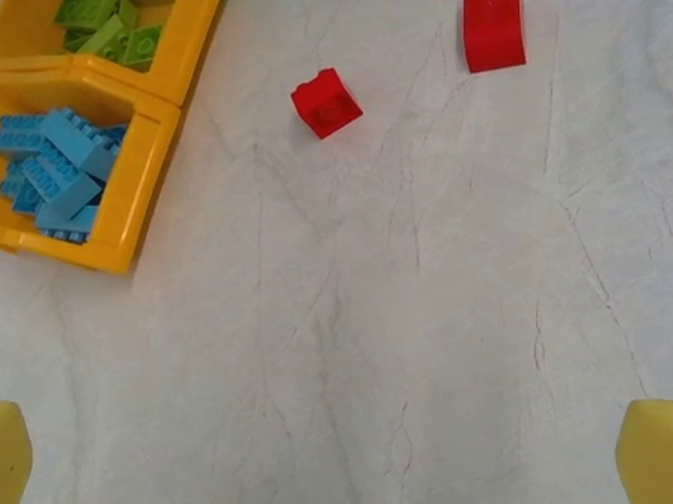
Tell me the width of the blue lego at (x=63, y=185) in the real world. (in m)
0.028 m

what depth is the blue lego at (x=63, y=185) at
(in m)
0.392 m

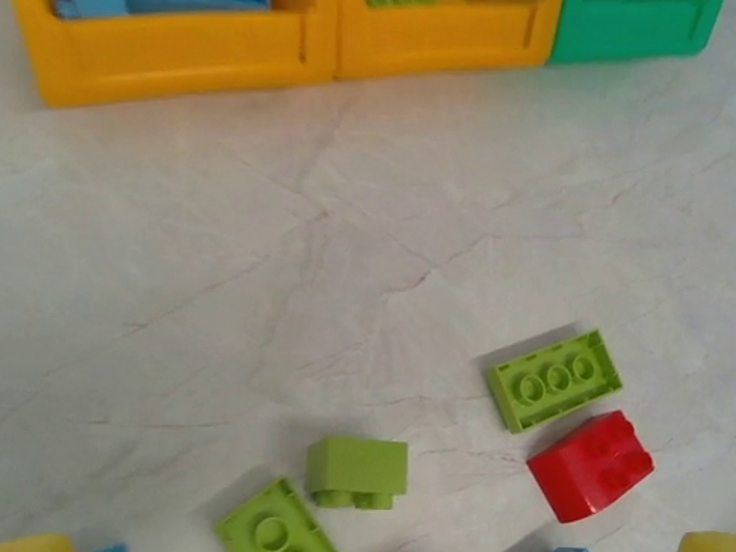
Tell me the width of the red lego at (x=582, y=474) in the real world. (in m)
0.034 m

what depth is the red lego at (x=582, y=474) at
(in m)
0.258 m

